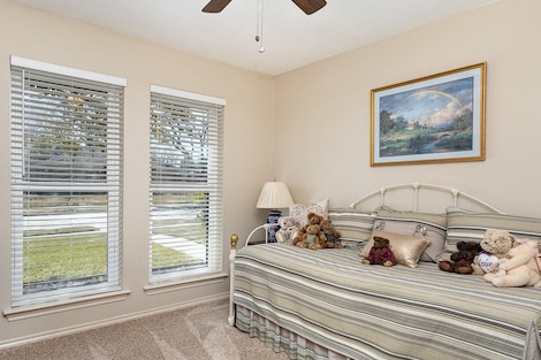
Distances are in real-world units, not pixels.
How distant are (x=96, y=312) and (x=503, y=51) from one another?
143 inches

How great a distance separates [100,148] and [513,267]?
2.91 metres

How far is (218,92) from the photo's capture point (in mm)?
3578

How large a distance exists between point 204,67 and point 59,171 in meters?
1.72

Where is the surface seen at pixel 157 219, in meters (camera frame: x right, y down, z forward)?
(-1.07, 0.37, 3.14)

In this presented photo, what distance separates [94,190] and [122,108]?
2.45ft

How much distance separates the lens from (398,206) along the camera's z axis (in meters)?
3.05

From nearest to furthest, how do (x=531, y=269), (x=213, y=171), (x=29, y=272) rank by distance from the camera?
1. (x=531, y=269)
2. (x=29, y=272)
3. (x=213, y=171)

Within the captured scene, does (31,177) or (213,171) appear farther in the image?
(213,171)

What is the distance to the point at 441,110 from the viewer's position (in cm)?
281

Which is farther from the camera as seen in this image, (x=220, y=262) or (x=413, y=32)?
(x=220, y=262)

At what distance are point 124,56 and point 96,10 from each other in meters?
0.47

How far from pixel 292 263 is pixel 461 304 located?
41.7 inches

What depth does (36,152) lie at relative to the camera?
246 centimetres

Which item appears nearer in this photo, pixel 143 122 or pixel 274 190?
pixel 143 122

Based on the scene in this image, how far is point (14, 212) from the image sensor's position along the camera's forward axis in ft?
7.69

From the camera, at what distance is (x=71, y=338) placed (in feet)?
8.18

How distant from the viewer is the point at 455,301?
1690 mm

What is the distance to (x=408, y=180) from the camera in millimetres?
3000

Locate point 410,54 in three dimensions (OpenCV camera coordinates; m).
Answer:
(1.14, -1.03, 3.00)

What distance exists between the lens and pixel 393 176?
10.1ft

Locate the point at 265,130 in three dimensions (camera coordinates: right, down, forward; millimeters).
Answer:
(-78, -576, 4049)

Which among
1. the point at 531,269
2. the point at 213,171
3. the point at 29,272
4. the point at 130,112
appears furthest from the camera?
the point at 213,171
